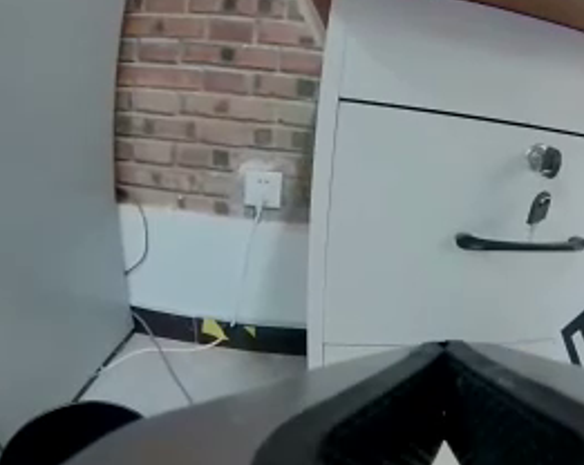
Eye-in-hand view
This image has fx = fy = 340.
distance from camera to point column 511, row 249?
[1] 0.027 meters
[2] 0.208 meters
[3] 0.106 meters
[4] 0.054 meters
2
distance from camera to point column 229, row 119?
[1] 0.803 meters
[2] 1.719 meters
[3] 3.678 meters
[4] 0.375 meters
1
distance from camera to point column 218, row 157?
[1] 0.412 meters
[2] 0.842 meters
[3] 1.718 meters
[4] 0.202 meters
2
